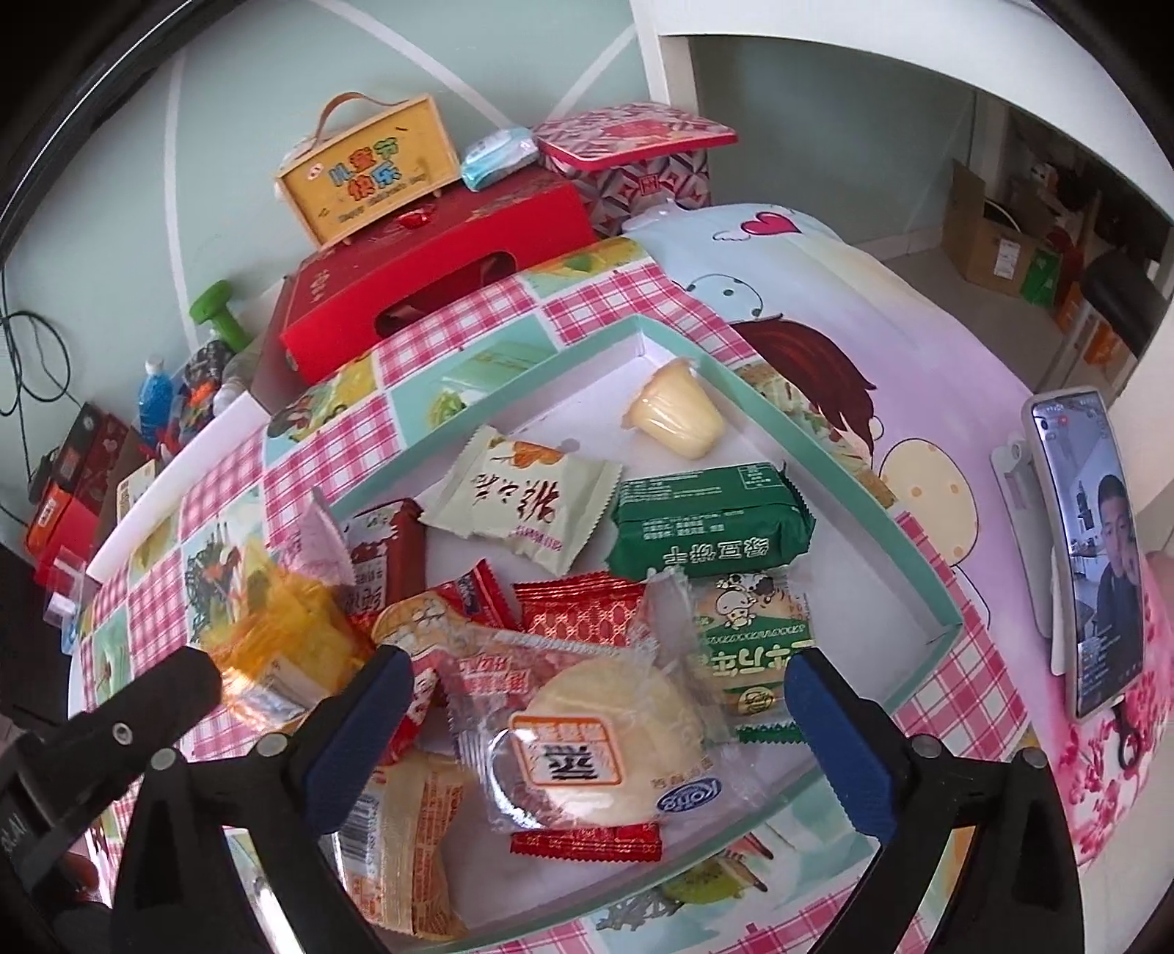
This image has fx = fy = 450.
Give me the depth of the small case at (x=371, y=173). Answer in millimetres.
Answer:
367
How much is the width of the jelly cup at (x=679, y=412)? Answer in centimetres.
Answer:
4.3
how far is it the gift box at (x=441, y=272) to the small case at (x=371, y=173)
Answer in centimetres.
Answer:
20.2
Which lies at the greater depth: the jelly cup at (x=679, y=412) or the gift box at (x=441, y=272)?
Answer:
gift box
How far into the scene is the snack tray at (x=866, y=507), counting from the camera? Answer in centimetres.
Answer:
16.3
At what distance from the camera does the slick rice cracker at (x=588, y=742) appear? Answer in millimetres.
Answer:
113
